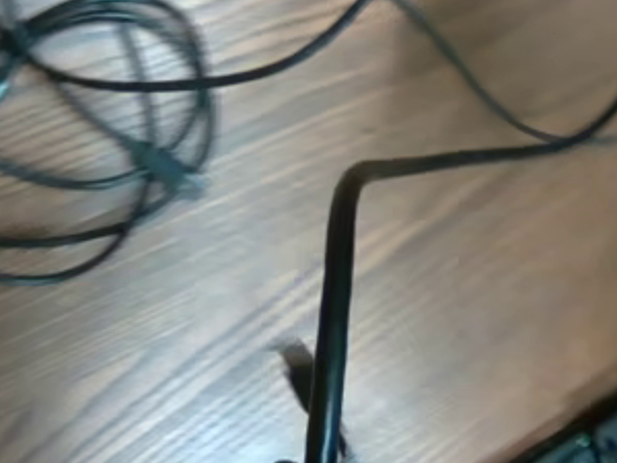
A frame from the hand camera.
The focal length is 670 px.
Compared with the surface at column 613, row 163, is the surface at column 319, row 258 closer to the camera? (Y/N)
Y.
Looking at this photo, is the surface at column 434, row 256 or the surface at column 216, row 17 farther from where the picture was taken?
surface at column 434, row 256
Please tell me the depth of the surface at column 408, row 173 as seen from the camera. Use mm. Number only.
405
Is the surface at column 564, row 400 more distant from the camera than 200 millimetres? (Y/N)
Y.
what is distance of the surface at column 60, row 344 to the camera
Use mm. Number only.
362
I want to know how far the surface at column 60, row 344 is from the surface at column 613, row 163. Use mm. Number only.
378
